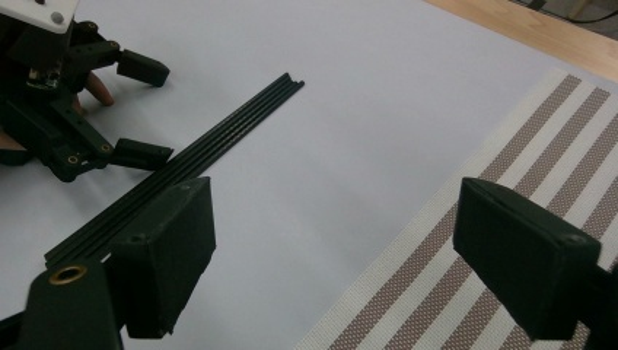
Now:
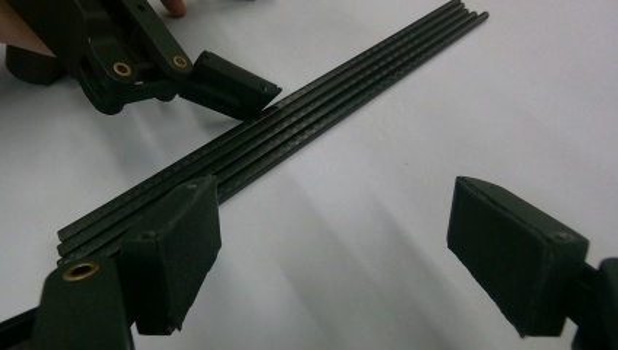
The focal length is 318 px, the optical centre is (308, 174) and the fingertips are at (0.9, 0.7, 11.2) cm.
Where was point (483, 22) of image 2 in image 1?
[301, 87]
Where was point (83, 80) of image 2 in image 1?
[52, 167]
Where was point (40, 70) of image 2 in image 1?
[15, 157]
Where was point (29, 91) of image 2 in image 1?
[10, 170]
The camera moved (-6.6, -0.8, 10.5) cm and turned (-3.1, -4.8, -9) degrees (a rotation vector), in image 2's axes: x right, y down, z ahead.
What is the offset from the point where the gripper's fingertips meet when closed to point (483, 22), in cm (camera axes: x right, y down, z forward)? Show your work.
In image 1: (301, 87)
Lens distortion: small
With the camera's turn undone = (301, 87) rotated by (3.1, 4.8, 9) degrees = (343, 70)
Disparity in x = 343 - 483 = -140 px
Pixels from centre = 343 - 308 = 35 px
Depth = (focal length * move right - pixels from centre * move ahead) / disparity = (318 * (-6.6) - 35 * 10.5) / (-140) = (-2098.8 - 367.5) / (-140) = -2466.3 / (-140) = 17.6 cm
Right of the camera = (x - centre x) * depth / focal length = (483 - 308) * 17.6 / 318 = 9.7 cm
Down from the camera = (y - centre y) * depth / focal length = (22 - 174) * 17.6 / 318 = -8.4 cm
From the fingertips = (right, down, depth) - fingertips = (9.7, -8.4, 17.6) - (0.9, 0.7, 11.2) = (8.8, -9.1, 6.4) cm
Between the fingers? no
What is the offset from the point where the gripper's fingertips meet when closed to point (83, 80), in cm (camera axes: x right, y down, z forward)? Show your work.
In image 1: (52, 167)
Lens distortion: small
With the camera's turn undone = (52, 167) rotated by (3.1, 4.8, 9) degrees = (97, 115)
Disparity in y = 115 - 80 = 35 px
Pixels from centre = 115 - 174 = -59 px
Depth = (focal length * move down - pixels from centre * move ahead) / disparity = (318 * (-0.8) - (-59) * 10.5) / 35 = (-254.4 - (-619.5)) / 35 = 365.1 / 35 = 10.4 cm
Right of the camera = (x - centre x) * depth / focal length = (83 - 308) * 10.4 / 318 = -7.4 cm
Down from the camera = (y - centre y) * depth / focal length = (80 - 174) * 10.4 / 318 = -3.1 cm
From the fingertips = (right, down, depth) - fingertips = (-7.4, -3.1, 10.4) - (0.9, 0.7, 11.2) = (-8.3, -3.8, -0.8) cm
Between the fingers? no
